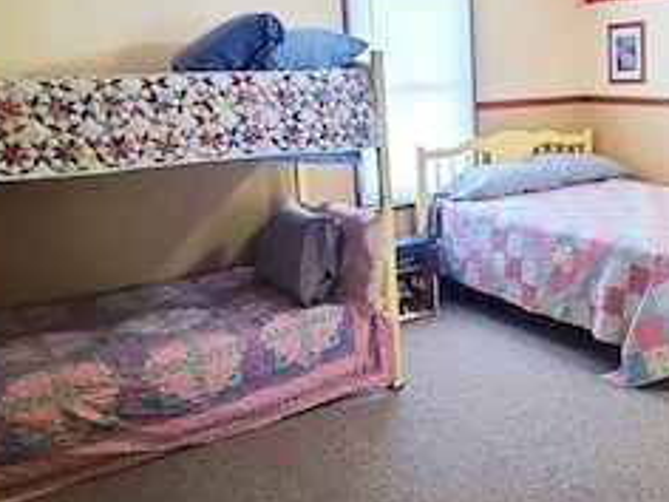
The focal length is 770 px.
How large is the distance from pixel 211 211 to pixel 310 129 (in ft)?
3.45

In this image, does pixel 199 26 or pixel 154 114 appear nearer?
pixel 154 114

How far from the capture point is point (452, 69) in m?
4.53

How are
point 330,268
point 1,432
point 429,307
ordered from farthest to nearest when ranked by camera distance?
point 429,307 → point 330,268 → point 1,432

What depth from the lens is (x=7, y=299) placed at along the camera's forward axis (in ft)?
12.3

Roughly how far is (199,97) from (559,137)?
2688 millimetres

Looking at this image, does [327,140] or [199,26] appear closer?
[327,140]

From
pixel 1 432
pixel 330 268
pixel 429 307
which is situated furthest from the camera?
pixel 429 307

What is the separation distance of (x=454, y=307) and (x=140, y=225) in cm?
167

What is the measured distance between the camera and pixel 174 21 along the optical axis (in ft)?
12.5

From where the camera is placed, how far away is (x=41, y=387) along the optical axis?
2901mm

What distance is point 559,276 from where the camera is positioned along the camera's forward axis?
137 inches

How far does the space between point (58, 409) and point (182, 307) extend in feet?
2.34

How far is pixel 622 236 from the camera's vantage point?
3229 millimetres

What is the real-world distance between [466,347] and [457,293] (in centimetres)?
84

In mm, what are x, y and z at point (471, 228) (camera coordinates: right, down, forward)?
(753, -120, 4106)

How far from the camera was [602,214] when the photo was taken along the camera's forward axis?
12.2 ft

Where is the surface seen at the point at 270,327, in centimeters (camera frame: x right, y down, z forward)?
(-21, 29, 321)

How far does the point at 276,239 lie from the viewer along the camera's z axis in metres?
3.67

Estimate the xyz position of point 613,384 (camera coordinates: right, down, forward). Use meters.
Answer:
(1.18, 0.58, 3.12)

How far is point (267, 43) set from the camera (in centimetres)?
317

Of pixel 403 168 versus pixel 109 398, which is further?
pixel 403 168

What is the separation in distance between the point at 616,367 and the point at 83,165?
2232mm
